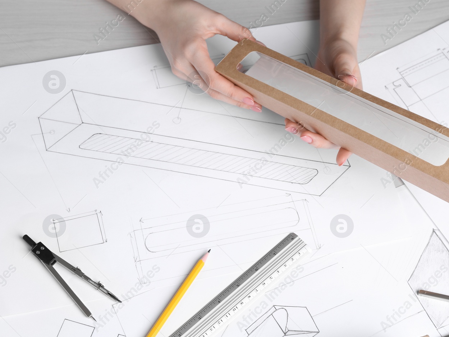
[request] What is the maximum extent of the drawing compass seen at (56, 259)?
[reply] 13.7 centimeters
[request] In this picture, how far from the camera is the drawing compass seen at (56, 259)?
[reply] 53.9 centimeters
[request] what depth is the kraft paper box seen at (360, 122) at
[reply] 47.1 centimeters
